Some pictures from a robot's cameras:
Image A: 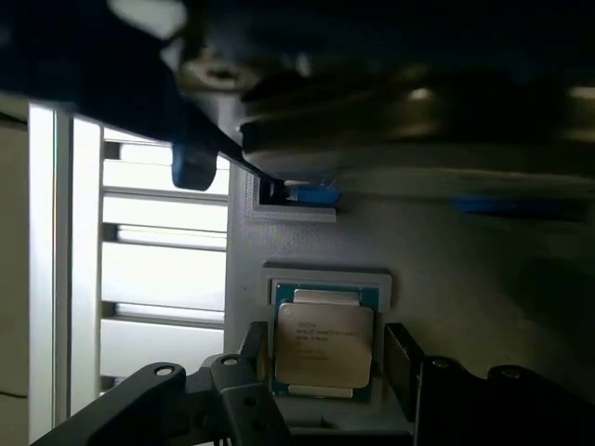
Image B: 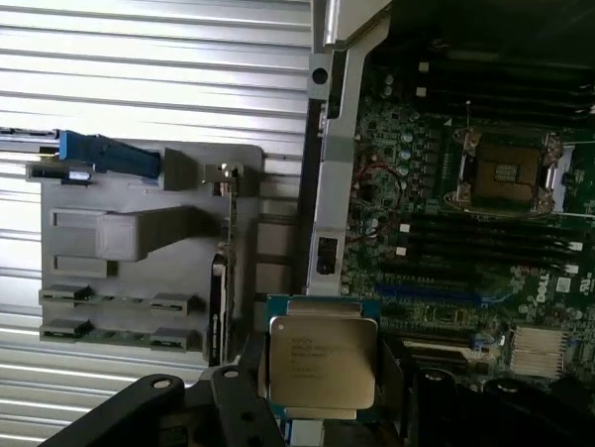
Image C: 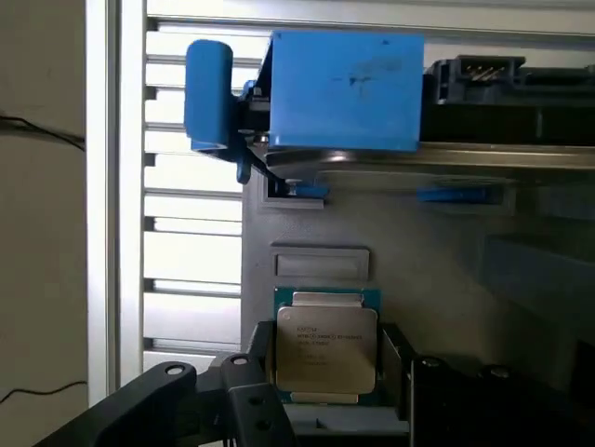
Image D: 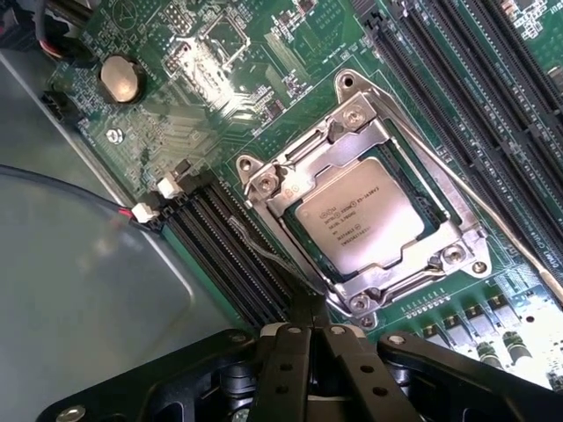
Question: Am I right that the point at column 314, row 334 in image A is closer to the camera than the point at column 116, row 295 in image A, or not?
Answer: yes

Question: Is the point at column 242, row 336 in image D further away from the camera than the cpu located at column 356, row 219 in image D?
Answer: no

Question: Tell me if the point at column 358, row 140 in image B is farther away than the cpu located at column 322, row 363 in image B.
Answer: yes

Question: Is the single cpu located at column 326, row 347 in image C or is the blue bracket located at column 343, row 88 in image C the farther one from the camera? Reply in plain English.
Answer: The single cpu, it's more distant.

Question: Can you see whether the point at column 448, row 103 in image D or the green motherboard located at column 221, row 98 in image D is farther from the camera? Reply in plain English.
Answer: The green motherboard located at column 221, row 98 in image D is the farther one.

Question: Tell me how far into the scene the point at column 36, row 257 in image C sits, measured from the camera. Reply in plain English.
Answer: Depth: 107.2cm.

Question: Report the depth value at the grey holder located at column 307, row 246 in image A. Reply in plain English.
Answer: Roughly 16.6cm.

